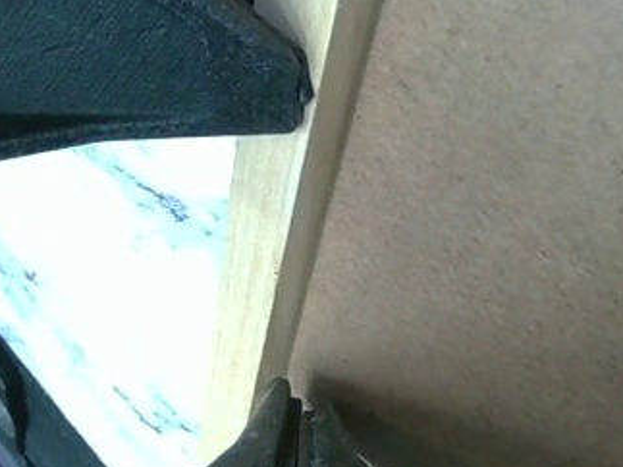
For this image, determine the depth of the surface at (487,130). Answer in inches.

4.0 in

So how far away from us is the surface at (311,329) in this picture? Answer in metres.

0.149 m

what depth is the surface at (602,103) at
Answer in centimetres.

8.7 cm

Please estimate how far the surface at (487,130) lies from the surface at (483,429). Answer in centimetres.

5.0 cm

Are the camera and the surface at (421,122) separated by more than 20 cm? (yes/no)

No

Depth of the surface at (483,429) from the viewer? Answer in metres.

0.121 m

